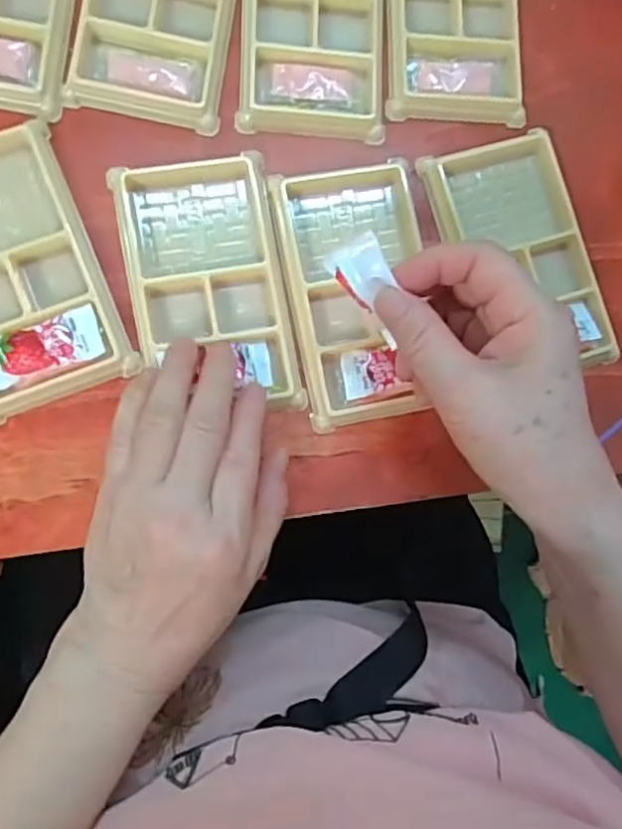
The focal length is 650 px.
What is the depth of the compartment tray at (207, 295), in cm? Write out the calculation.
Edges: (227, 157), (273, 403)
Physical span ~ 13.0 cm
Span in the image = sqrt((273 - 227)**2 + (403 - 157)**2) = 250 px
Distance from the camera = focal length * physical span / span in the image = 650 * 13.0 / 250 = 33.8 cm
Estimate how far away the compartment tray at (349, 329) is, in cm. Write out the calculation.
Edges: (340, 169), (385, 417)
Physical span ~ 13.4 cm
Span in the image = sqrt((385 - 340)**2 + (417 - 169)**2) = 252 px
Distance from the camera = focal length * physical span / span in the image = 650 * 13.4 / 252 = 34.6 cm
